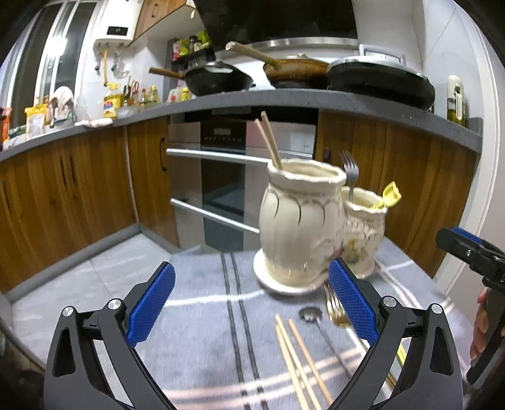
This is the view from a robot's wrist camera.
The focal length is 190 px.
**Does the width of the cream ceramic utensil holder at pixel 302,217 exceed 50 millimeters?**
Yes.

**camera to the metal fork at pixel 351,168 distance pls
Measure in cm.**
I'd say 25.5 centimeters.

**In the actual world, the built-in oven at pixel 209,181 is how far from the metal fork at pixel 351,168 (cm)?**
About 51.1 centimeters apart.

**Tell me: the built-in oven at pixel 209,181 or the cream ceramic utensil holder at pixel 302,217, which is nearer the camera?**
The cream ceramic utensil holder, I think.

